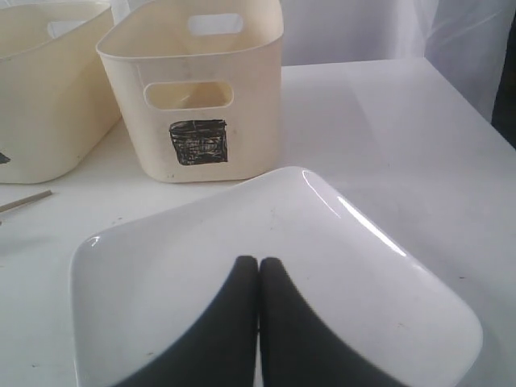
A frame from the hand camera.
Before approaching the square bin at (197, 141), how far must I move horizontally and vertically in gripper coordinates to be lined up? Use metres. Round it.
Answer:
Aligning the claw with the square bin at (197, 141) in the tool frame takes 0.05 metres left and 0.03 metres down.
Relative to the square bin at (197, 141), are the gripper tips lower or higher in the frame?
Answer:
In the frame, the gripper tips appear lower than the square bin at (197, 141).
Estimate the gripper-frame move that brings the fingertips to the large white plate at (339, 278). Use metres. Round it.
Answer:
Measured from the fingertips in the tool frame, the large white plate at (339, 278) lies 0.07 metres right, 0.11 metres down and 0.16 metres forward.
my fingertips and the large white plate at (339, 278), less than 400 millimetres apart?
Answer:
Yep
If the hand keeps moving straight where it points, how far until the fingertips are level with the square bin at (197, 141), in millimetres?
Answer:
265 millimetres in the pointing direction.
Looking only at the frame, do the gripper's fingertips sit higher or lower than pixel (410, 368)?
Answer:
The gripper's fingertips are higher in the frame.
